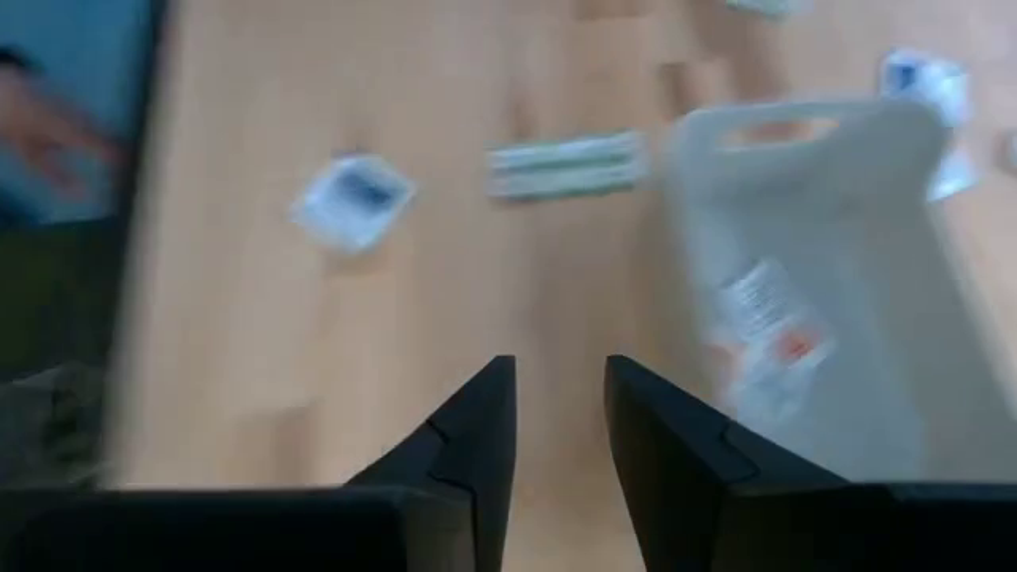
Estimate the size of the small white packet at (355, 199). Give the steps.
Physical span ≈ 5.9 cm
Edge pixels: (322, 241), (385, 163)
Span in pixels = √((385 - 322)² + (241 - 163)²) = 100 px
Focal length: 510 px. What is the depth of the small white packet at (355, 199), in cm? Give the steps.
Distance = focal length × physical span / span in pixels = 510 × 5.9 / 100 = 30.1 cm
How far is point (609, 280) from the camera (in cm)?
28.7
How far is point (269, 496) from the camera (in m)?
0.035
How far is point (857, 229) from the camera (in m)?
0.287
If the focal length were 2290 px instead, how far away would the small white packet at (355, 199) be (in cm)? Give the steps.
Distance = focal length × physical span / span in pixels = 2290 × 5.9 / 100 = 135.1 cm
